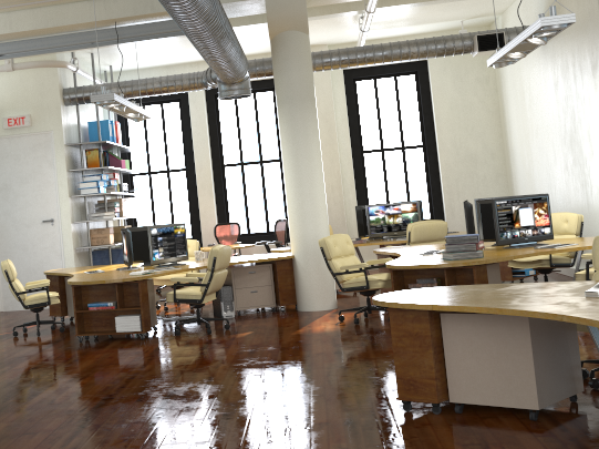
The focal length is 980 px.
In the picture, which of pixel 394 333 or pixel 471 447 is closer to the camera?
pixel 471 447

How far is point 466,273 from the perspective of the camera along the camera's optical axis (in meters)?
10.4

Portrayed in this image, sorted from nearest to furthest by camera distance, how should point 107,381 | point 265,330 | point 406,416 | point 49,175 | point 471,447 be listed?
point 471,447 < point 406,416 < point 107,381 < point 265,330 < point 49,175

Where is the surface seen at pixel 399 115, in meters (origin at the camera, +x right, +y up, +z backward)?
(1.89, 2.15, -20.20)

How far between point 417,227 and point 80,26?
548cm

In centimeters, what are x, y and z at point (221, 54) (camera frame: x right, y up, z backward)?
(-94, 210, -1225)

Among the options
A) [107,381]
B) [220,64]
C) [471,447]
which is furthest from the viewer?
[220,64]

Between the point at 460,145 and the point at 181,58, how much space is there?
18.2ft

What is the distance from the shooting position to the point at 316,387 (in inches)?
314

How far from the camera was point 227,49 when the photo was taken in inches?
477

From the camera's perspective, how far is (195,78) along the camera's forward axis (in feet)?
54.0

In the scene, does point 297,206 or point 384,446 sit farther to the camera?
point 297,206

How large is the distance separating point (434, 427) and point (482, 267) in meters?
3.92

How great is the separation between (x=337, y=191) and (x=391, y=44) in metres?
4.51

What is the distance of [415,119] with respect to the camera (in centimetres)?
2795

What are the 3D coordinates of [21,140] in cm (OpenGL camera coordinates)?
(-470, 143, -1633)

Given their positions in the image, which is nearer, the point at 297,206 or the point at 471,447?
the point at 471,447

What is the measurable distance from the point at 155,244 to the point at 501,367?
22.9 ft

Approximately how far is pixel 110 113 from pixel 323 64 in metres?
5.58

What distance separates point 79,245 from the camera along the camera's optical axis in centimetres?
1678

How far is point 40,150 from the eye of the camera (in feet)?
53.6

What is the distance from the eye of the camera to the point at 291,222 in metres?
13.4

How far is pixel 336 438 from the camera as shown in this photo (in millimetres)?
6271
